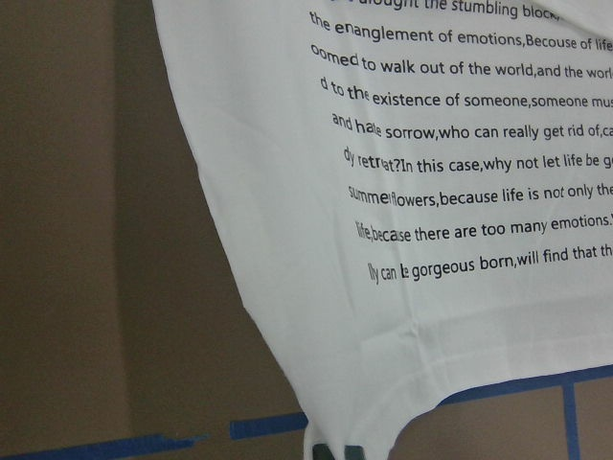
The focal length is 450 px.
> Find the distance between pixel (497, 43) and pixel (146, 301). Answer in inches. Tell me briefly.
The distance of pixel (497, 43) from pixel (146, 301) is about 11.0 inches.
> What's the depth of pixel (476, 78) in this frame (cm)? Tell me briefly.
The camera is separated from pixel (476, 78) by 29.3 centimetres.
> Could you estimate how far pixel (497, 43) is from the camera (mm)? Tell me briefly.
In camera coordinates, pixel (497, 43) has a depth of 298 millimetres.
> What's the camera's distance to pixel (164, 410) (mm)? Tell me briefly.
Pixel (164, 410) appears at a camera distance of 250 millimetres.
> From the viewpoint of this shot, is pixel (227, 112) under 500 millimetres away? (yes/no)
yes
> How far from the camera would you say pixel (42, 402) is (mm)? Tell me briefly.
The camera sees pixel (42, 402) at a depth of 238 millimetres.
